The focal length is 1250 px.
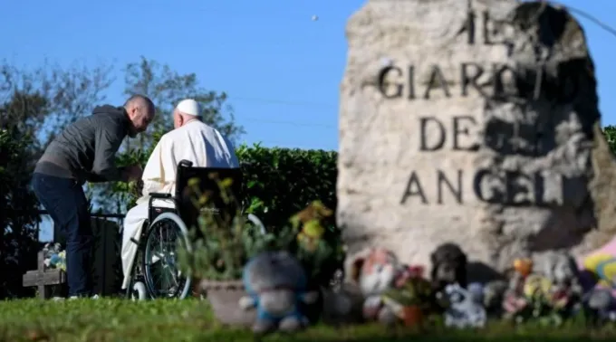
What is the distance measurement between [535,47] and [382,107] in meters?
0.88

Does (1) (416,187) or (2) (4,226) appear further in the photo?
(2) (4,226)

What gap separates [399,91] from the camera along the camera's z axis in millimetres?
6566

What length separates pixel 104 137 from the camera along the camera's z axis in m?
10.2

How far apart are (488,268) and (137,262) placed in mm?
4581

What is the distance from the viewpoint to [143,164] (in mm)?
14641

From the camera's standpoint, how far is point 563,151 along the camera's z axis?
666 cm

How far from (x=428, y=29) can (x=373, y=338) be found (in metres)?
1.80

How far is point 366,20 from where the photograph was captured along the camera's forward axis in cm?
668

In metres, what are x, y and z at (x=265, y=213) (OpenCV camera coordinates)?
(-0.46, 0.47, 13.70)

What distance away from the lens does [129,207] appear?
14.0 m

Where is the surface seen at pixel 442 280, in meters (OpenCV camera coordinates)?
(0.66, 0.54, 6.15)

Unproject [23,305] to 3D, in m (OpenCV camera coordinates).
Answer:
(-2.06, 0.97, 9.04)

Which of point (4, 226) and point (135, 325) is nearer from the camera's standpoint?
point (135, 325)

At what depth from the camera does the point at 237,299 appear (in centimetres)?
609

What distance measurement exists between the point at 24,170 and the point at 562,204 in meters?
10.8

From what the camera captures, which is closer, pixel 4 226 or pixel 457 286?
pixel 457 286

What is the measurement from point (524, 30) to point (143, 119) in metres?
4.65

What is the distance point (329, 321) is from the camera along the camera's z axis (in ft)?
19.9

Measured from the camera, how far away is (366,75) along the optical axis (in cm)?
661

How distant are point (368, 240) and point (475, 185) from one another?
0.64 meters
